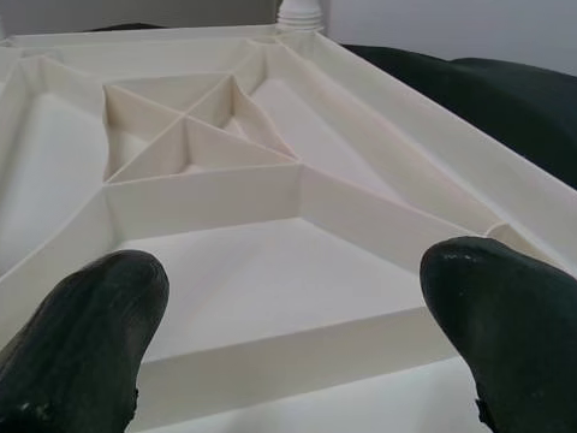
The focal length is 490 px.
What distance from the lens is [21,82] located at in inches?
14.03

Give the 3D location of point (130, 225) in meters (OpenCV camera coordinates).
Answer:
(-0.073, 0.004, 0.220)

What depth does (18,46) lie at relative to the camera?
1.366ft

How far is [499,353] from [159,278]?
6.2cm

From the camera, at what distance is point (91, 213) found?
7.98 inches

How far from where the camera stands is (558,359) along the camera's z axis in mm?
68

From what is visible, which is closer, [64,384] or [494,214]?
[64,384]

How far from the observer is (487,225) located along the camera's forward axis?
22.1 centimetres

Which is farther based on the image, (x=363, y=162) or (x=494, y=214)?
(x=363, y=162)

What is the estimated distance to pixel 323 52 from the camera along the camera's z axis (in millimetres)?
461

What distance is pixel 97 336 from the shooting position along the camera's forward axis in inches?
2.63

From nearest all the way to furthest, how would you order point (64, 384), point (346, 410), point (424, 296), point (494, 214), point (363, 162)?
point (64, 384)
point (424, 296)
point (346, 410)
point (494, 214)
point (363, 162)

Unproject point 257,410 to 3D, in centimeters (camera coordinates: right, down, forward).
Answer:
(-1.0, 6.1, 15.3)

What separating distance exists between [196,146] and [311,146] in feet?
0.269

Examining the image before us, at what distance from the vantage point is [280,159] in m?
0.247

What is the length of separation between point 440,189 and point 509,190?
0.103 ft

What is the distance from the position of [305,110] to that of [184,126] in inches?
5.27

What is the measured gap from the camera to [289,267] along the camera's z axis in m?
0.214

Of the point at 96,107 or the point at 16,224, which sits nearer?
the point at 16,224

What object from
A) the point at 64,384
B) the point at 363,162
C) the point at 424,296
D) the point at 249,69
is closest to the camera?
the point at 64,384

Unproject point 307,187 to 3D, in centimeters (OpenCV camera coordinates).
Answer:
(0.9, -1.4, 23.8)

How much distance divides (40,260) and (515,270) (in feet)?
0.506

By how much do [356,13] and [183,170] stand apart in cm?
33.4
